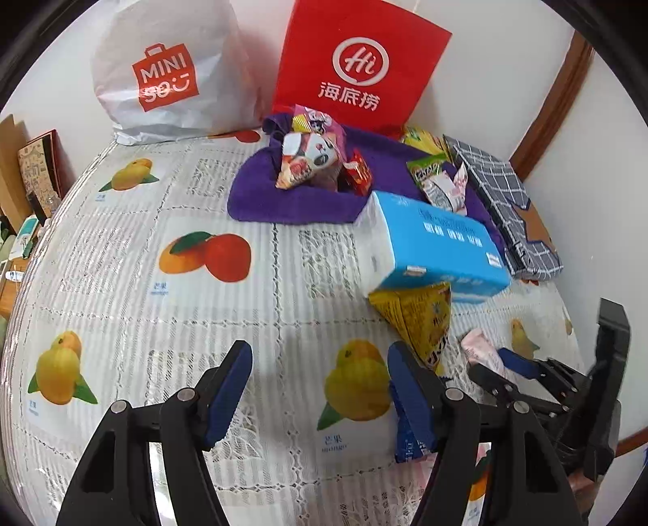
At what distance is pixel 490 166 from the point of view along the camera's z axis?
44.0 cm

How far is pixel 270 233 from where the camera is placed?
0.229 metres

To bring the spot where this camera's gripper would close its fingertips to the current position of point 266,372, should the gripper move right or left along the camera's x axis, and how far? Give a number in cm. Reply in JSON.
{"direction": "left", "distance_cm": 3.6}

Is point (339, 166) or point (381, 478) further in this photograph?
point (339, 166)

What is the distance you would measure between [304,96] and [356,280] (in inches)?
11.81

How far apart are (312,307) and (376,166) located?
0.273 metres

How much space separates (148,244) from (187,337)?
10.1 centimetres

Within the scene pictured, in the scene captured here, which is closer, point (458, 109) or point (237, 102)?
point (237, 102)

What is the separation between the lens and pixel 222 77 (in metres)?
0.227

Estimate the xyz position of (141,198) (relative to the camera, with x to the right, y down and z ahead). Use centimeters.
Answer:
(-19.7, -9.2, 21.3)

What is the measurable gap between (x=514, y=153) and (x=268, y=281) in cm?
80.3

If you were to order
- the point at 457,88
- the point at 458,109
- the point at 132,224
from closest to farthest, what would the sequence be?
1. the point at 132,224
2. the point at 457,88
3. the point at 458,109

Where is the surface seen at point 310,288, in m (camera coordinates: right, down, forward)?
(-0.008, 0.006, 0.207)

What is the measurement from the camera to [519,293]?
294 millimetres

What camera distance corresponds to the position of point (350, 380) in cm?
17.2

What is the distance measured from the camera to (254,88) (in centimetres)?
29.0

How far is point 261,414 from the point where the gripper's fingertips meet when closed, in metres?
0.066

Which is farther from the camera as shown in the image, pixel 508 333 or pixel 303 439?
pixel 508 333

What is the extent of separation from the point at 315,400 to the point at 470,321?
189 mm

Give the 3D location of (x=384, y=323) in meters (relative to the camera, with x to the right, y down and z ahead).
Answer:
(0.056, 0.037, 0.207)

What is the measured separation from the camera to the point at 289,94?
0.985ft

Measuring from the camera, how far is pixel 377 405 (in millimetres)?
163

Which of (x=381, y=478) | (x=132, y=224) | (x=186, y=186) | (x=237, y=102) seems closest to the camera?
(x=381, y=478)

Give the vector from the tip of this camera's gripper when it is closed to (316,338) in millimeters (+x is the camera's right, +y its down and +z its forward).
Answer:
(-2, 9, 54)

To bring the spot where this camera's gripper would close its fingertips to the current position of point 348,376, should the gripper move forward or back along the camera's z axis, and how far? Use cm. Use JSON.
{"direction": "forward", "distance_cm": 4.3}

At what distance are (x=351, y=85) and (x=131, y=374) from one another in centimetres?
43.8

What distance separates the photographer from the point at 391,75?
0.892 feet
